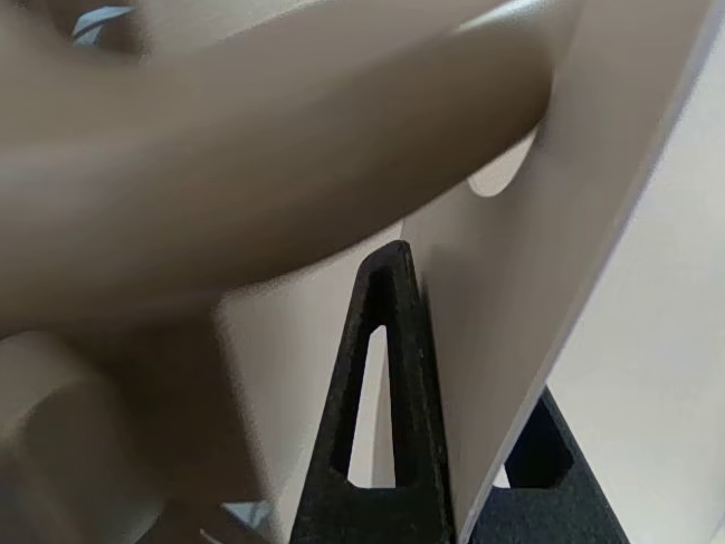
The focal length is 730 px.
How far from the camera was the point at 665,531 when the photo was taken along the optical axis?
0.772 m

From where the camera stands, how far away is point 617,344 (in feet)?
1.565

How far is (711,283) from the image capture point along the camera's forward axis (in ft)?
1.854

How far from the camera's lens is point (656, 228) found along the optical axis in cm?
45.4

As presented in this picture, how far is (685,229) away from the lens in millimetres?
487

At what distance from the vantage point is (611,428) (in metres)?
0.531

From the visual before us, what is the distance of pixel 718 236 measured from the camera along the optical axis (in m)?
0.537
